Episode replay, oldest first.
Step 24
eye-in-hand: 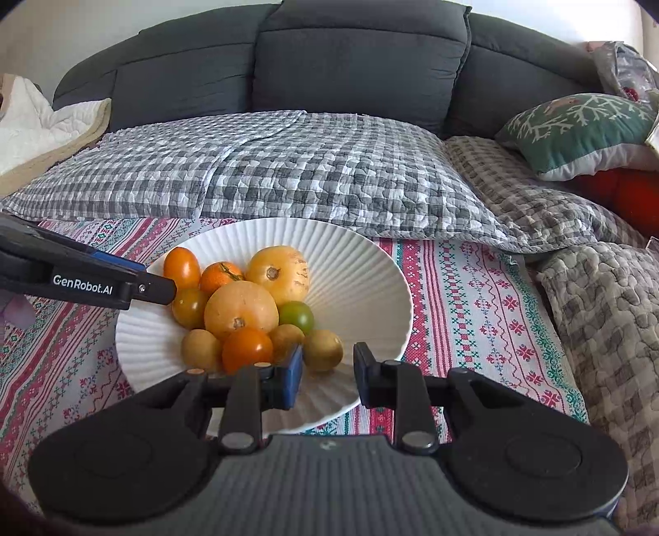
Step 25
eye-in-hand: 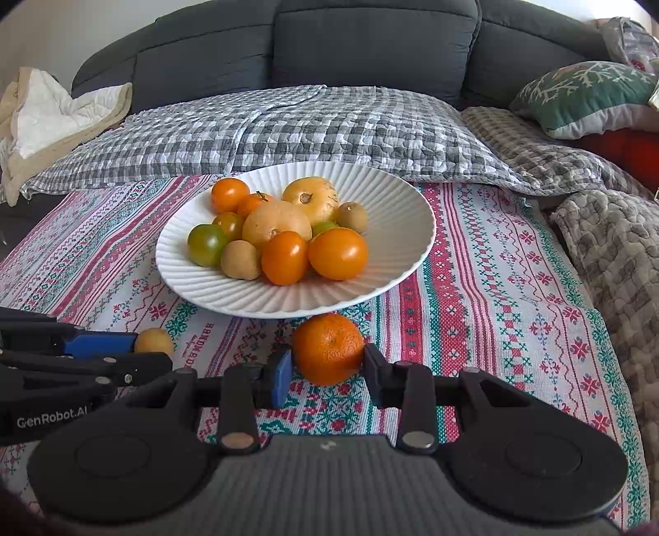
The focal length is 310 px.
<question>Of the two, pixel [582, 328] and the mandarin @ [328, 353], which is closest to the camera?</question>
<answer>mandarin @ [328, 353]</answer>
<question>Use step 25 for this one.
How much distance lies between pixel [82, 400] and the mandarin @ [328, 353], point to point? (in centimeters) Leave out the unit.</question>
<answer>10.7</answer>
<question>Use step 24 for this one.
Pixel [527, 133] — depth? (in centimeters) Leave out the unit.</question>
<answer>38.9</answer>
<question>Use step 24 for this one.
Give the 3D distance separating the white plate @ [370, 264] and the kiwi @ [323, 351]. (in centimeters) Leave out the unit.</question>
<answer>11.7</answer>
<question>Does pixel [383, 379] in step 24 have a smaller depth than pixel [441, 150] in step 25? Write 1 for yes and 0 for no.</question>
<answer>1</answer>
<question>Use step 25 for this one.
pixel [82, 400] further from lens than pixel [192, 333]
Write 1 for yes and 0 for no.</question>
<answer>0</answer>
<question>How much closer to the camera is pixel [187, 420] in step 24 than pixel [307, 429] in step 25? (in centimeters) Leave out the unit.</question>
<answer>8.1</answer>
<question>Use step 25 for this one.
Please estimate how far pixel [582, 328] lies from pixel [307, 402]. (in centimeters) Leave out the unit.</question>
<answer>19.6</answer>
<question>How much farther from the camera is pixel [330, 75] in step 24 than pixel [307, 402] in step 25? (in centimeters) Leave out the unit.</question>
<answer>51.7</answer>
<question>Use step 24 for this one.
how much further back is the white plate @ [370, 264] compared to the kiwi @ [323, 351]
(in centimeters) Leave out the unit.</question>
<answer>10.1</answer>
